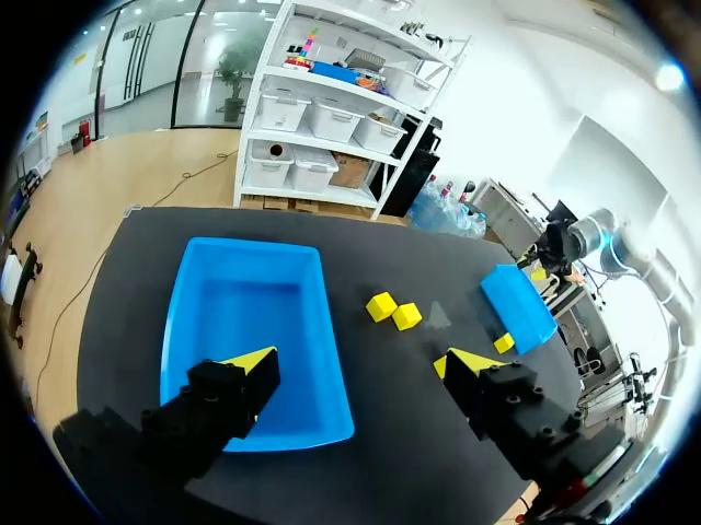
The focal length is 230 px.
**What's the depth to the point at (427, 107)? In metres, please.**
roughly 1.25 metres

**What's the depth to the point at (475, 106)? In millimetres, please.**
roughly 1721 millimetres

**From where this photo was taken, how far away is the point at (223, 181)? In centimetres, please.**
roughly 149 centimetres

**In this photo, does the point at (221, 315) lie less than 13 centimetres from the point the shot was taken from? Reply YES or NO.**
NO

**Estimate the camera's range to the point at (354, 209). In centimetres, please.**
roughly 187 centimetres

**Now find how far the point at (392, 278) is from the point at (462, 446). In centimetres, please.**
roughly 32 centimetres

